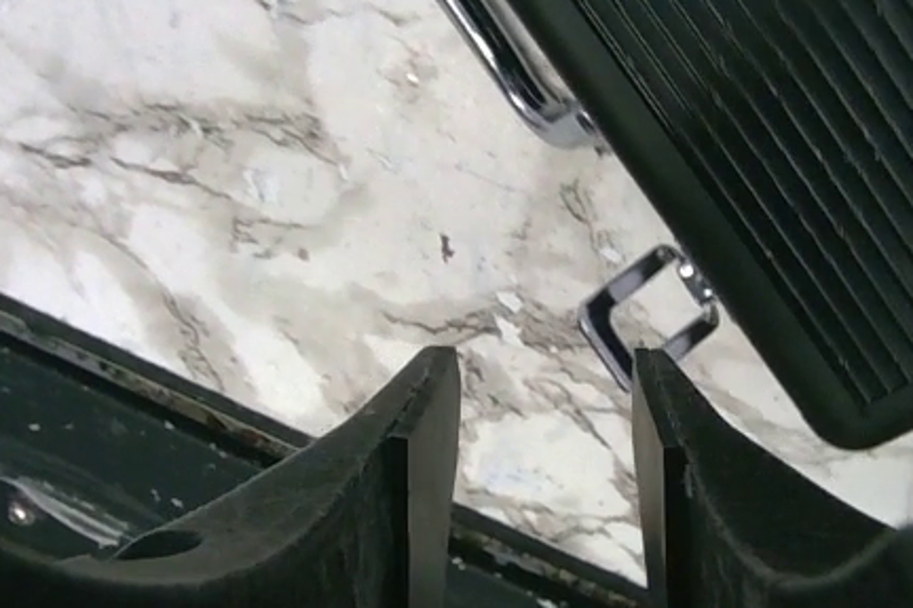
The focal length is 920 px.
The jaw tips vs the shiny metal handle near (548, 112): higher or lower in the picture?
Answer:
lower
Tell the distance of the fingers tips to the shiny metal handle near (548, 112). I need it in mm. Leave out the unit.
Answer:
117
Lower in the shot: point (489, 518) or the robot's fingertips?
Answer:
point (489, 518)
